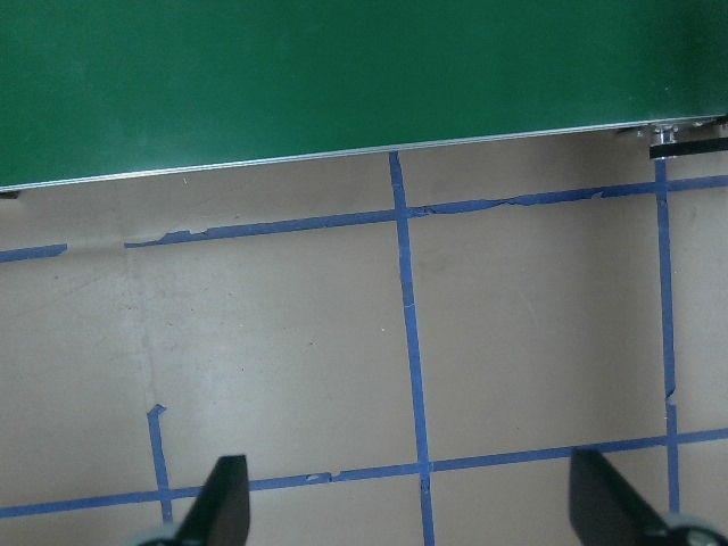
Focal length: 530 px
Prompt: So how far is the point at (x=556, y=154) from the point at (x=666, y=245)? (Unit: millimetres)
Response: 133 mm or so.

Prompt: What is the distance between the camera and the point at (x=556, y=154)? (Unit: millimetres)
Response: Roughly 473 mm.

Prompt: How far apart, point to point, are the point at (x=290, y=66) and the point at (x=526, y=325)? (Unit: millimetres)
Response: roughly 303 mm

